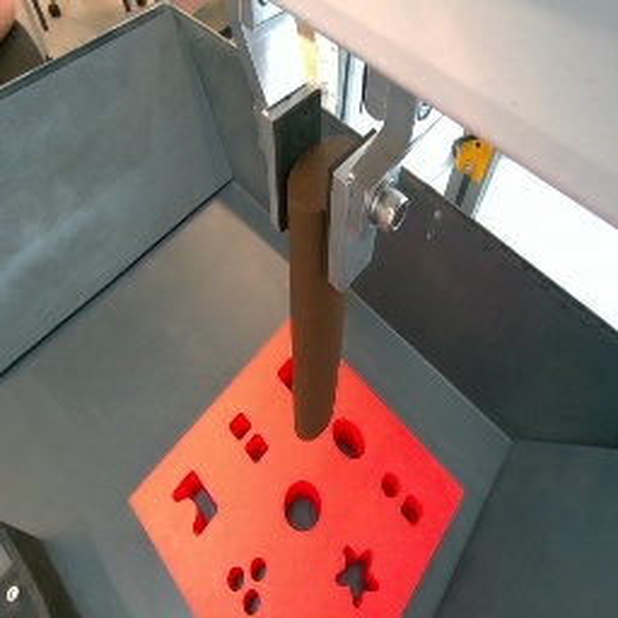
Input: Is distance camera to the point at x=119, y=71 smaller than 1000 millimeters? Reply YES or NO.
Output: YES
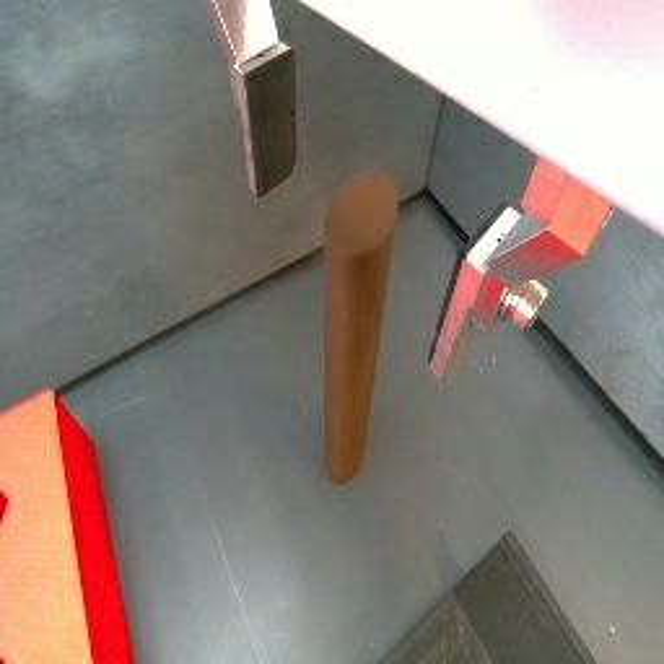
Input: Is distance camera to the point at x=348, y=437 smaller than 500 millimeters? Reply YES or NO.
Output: YES
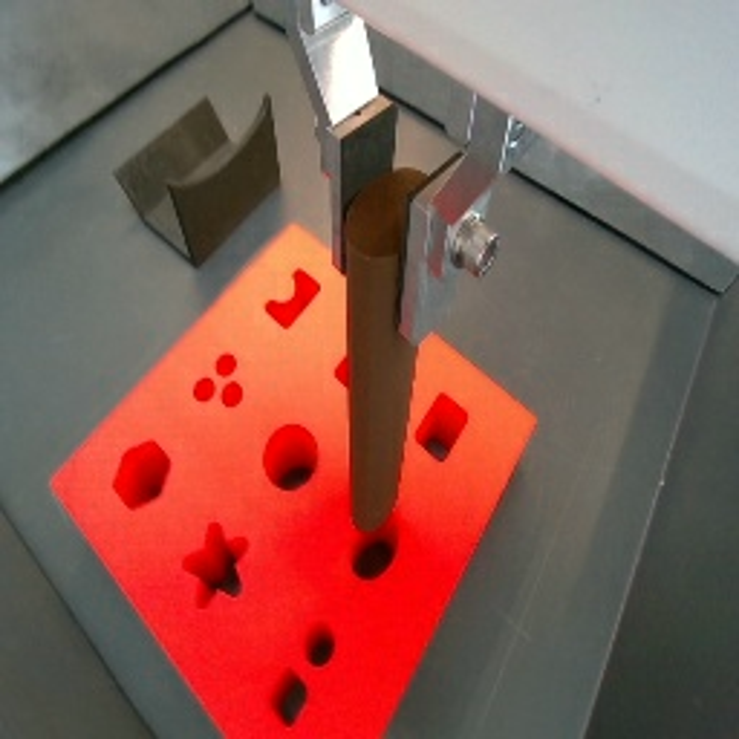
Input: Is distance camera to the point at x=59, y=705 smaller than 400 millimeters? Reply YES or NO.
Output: YES
